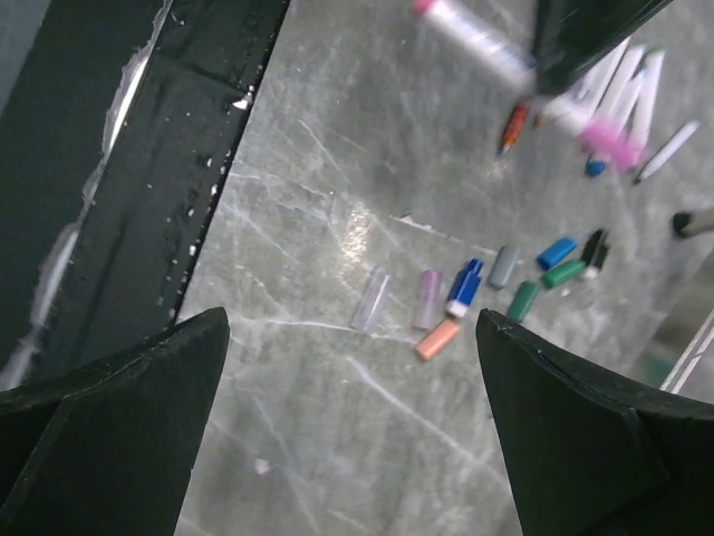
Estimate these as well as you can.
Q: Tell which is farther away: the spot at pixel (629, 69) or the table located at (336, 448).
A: The spot at pixel (629, 69)
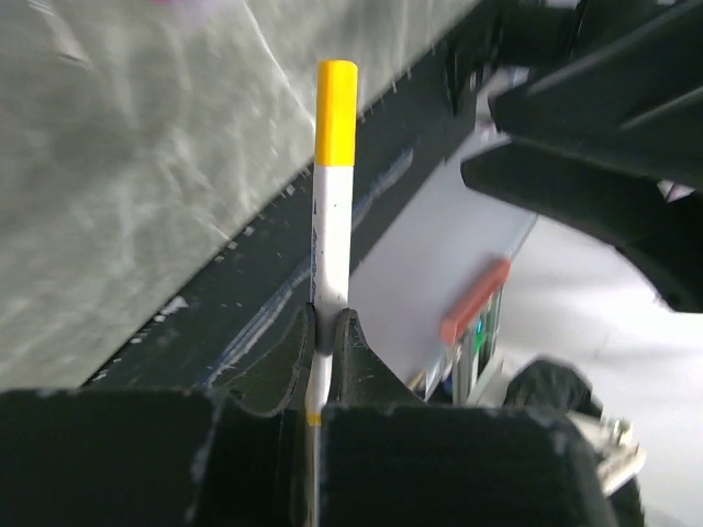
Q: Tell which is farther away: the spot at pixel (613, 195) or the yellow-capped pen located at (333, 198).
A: The spot at pixel (613, 195)
